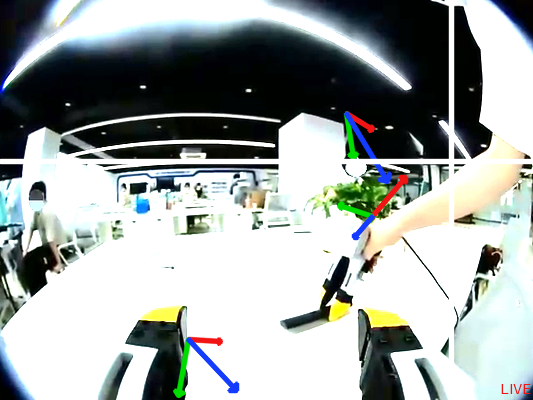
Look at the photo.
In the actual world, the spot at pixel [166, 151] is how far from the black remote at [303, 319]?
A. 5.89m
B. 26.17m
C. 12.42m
A.
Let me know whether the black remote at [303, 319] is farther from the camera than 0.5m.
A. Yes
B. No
B.
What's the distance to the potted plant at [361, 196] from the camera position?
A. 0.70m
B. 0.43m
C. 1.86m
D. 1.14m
A.
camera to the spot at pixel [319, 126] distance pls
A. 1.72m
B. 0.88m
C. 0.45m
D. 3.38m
D.
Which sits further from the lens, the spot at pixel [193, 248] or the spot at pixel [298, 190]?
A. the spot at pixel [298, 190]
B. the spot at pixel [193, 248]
A.
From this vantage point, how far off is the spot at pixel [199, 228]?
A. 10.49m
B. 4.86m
B.
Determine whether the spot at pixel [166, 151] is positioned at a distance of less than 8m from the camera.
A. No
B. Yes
B.
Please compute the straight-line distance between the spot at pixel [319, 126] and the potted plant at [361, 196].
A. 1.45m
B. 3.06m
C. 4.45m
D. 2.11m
B.
